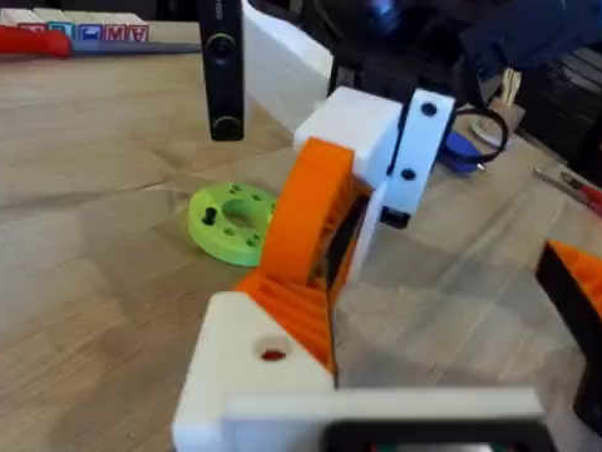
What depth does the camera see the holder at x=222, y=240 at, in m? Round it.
0.36

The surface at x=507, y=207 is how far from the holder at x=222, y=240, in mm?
432

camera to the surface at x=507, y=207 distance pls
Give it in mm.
614

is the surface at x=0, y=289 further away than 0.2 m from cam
Yes.

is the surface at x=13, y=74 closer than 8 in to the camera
No.

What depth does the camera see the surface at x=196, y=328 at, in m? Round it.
0.31

